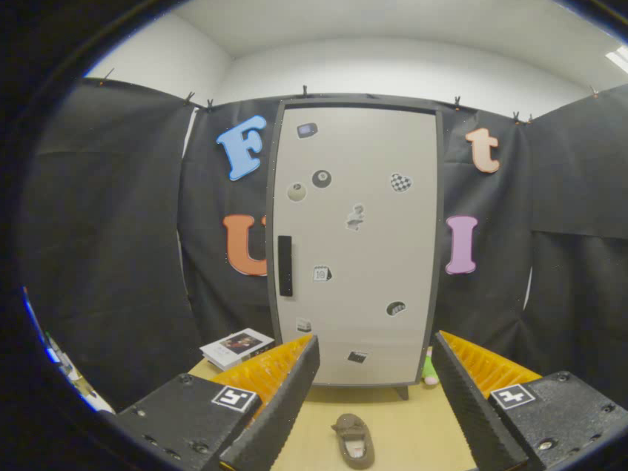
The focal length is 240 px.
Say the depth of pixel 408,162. I'd estimate 45.3 cm.
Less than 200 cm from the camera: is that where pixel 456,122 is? yes
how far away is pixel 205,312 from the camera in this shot Around 110.4 cm.
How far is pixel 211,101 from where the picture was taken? The depth is 111.1 cm.
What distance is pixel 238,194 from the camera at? Looks like 107.5 cm.
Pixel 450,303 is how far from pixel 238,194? Just about 114.7 cm.
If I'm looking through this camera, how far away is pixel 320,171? Roughly 48.9 cm.
